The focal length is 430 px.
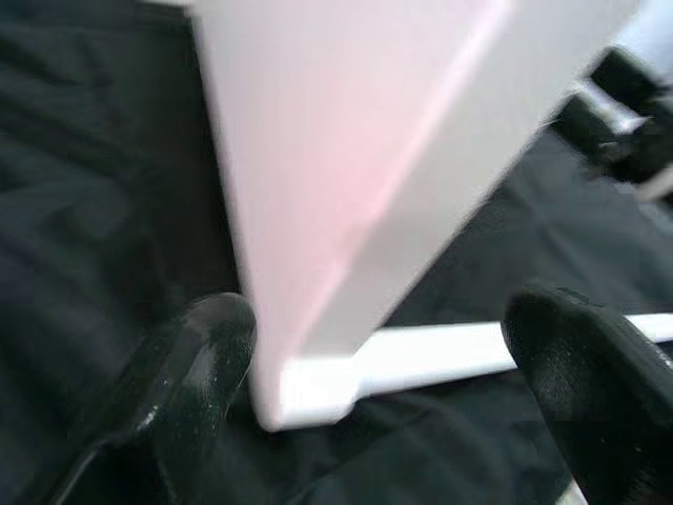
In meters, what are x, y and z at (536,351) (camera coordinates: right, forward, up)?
(0.040, 0.089, -0.021)

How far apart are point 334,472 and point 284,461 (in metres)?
0.026

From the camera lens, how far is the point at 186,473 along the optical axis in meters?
0.068

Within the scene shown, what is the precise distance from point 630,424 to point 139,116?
35.1cm

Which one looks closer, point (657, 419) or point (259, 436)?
point (657, 419)

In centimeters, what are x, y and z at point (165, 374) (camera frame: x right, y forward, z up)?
(-2.7, 6.5, -1.9)

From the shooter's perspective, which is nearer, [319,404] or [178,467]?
[178,467]

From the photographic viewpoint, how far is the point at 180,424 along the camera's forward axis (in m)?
0.065

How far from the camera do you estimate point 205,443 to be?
0.250 ft

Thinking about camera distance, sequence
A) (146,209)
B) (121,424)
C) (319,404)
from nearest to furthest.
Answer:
(121,424) → (319,404) → (146,209)

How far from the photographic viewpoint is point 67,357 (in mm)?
204

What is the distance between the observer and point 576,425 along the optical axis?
0.076 meters

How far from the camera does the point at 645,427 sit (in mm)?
61

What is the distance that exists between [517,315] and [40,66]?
1.263 feet

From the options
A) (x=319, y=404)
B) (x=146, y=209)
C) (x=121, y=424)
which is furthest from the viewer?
(x=146, y=209)

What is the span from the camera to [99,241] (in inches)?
9.65

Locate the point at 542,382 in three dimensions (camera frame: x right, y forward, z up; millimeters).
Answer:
(41, 87, -27)

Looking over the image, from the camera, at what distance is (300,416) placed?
18.9 centimetres

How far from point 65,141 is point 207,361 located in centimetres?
28.4

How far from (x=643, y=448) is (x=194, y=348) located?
2.74 inches

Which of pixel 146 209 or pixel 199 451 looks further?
pixel 146 209

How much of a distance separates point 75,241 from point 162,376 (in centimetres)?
21.8

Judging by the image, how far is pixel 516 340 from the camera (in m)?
0.097
